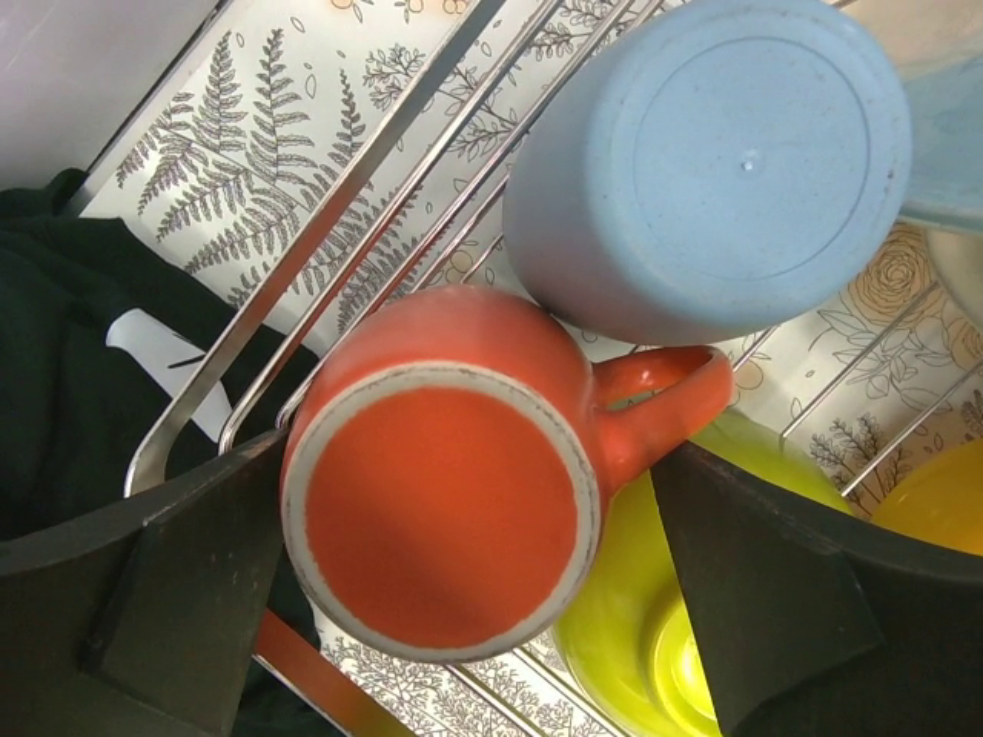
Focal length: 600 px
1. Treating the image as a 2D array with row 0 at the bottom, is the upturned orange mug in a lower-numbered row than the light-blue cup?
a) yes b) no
a) yes
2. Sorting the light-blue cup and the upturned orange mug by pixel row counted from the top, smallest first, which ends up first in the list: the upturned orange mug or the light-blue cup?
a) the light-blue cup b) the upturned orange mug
a) the light-blue cup
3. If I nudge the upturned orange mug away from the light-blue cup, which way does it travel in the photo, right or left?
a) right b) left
b) left
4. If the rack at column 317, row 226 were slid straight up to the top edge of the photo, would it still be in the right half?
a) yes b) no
b) no
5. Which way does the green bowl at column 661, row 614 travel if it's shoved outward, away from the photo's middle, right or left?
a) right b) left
a) right
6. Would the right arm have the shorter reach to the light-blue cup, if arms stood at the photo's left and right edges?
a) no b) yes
b) yes
